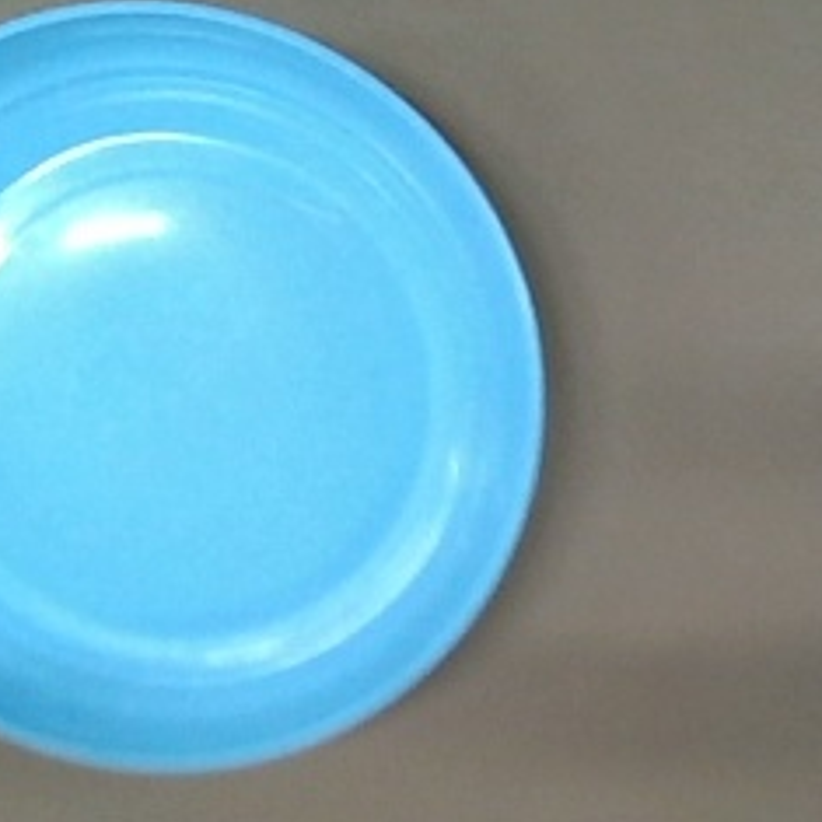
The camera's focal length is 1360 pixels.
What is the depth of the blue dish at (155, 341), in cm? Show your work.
Actual size ≈ 20.0 cm
Edge pixels: (153, 5), (153, 767)
Size in pixels = 767 - 5 = 762 px
Depth = focal length * actual size / size in pixels = 1360 * 20.0 / 762 = 35.7 cm
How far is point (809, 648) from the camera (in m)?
0.386
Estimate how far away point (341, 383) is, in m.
0.365
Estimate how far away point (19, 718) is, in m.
0.366
